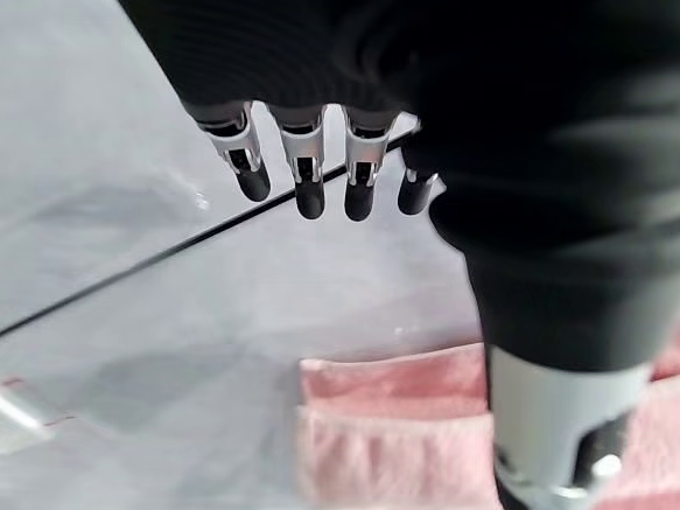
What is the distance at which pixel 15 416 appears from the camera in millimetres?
341

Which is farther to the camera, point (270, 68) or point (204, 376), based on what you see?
point (204, 376)

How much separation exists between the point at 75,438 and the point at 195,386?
0.547ft

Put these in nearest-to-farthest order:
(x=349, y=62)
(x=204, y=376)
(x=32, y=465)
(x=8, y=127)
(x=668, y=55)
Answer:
(x=668, y=55) < (x=349, y=62) < (x=8, y=127) < (x=204, y=376) < (x=32, y=465)

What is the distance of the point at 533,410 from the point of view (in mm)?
77

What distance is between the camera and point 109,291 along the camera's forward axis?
25.1 centimetres

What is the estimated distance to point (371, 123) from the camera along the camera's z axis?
0.370ft

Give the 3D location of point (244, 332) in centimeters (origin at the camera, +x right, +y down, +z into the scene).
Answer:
(-7.0, 5.6, 26.4)

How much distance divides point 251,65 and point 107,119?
15.8cm

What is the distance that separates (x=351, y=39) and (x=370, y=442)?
0.730ft

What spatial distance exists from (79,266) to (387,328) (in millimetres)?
209

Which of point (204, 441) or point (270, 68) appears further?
point (204, 441)

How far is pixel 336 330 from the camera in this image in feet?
0.84

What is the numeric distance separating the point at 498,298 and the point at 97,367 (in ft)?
1.09

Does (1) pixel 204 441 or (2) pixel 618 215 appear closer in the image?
(2) pixel 618 215

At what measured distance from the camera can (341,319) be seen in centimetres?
25.2

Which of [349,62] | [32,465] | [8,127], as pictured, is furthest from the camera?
[32,465]

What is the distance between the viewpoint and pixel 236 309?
0.832 feet

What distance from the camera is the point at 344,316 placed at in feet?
0.82

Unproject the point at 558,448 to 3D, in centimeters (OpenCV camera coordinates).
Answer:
(4.8, 4.3, 7.8)

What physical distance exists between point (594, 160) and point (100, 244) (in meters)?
0.26

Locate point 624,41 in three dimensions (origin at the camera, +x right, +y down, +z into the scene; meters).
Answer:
(0.032, -0.024, 0.041)

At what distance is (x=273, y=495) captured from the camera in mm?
387
